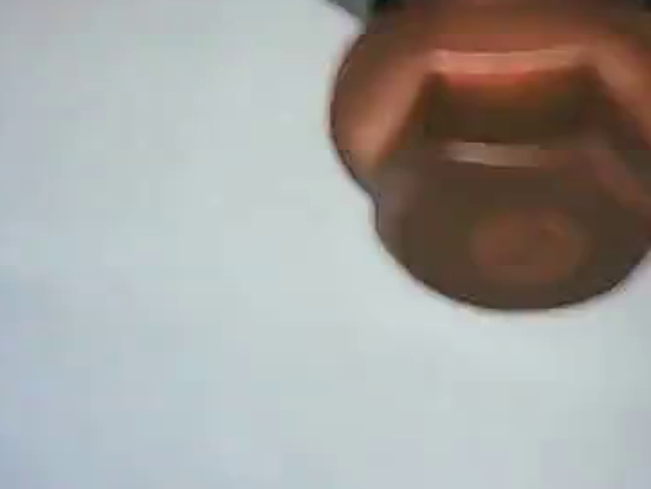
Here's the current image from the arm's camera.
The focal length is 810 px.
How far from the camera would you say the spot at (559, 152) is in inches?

The depth is 2.5 in.

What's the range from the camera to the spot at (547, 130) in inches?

Estimated at 2.5 in.

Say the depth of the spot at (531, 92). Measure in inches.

Close to 2.5 in.

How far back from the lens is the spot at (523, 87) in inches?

2.5 in or so.

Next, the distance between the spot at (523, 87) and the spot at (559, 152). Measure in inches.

About 0.2 in.

